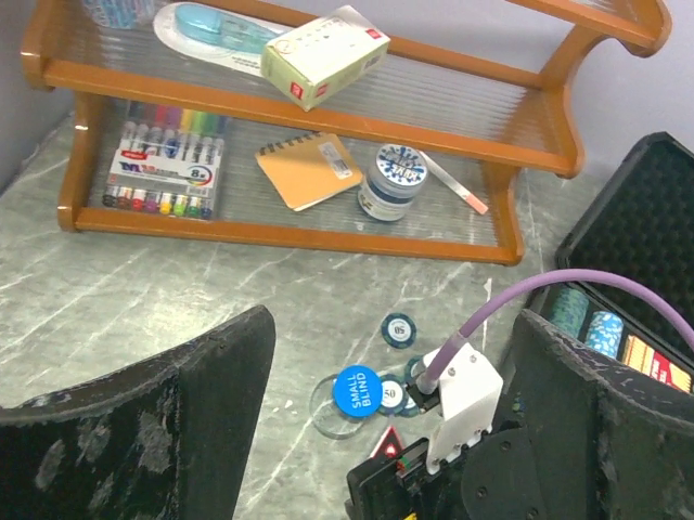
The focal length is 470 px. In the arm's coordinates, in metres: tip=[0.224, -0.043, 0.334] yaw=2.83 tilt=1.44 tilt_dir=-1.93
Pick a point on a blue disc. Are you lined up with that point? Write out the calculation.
Blue disc: at (357, 385)
Where the gripper would land, going straight down: (263, 459)
Gap right in the image ≈ 0.075 m
Gap up in the image ≈ 0.071 m
Image right, in the arm's axes = (cos(yaw), sin(yaw)) = (cos(2.83), sin(2.83)) = (-0.952, 0.307)
Image up, in the arm's axes = (-sin(yaw), cos(yaw)) = (-0.307, -0.952)
Move = gap right · image right + gap up · image up = 0.075 · (-0.952, 0.307) + 0.071 · (-0.307, -0.952) = (-0.093, -0.045) m
Target = tip + move = (0.224, -0.043) + (-0.093, -0.045) = (0.131, -0.088) m
Distance to move = √((-0.093)² + (-0.045)²) = 0.103 m
Lined up (within 0.02 m)? 0.103 ≥ 0.02, so no
